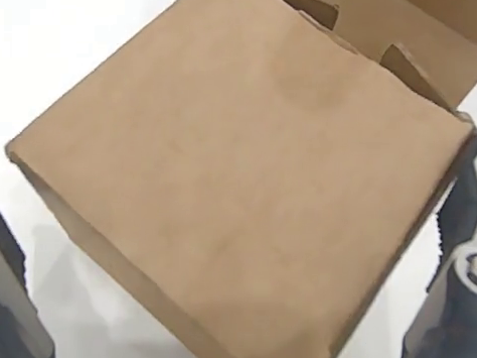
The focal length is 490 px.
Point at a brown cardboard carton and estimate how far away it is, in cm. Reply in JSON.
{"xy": [251, 162], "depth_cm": 10.6}
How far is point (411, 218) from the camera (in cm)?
10.7
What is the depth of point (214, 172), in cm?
10.4
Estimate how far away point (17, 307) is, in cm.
7.8
